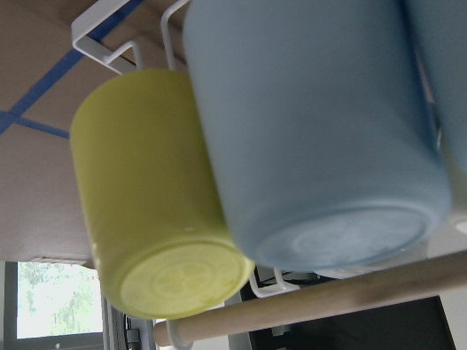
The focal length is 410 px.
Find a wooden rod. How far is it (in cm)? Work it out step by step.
Location: (420, 280)
Edge pixels: (320, 285), (327, 317)
Size in pixels = sqrt((327 - 320)^2 + (317 - 285)^2) = 33 px
True size: about 1.3 cm
Distance = focal length * true size / size in pixels = 410 * 1.3 / 33 = 16.2 cm
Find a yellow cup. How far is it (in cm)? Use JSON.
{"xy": [168, 262], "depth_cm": 13.4}
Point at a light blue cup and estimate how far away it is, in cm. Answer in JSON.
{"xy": [318, 120], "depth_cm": 9.4}
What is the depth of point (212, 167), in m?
0.126
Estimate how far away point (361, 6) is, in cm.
10.1
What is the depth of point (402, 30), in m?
0.103
